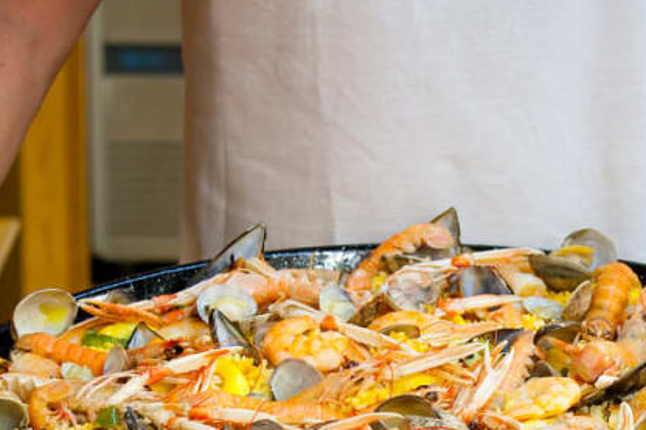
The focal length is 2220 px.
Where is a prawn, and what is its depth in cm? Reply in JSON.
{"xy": [396, 249], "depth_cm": 152.3}
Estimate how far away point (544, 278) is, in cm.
149.9
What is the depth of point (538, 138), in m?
1.65
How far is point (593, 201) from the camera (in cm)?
166.6
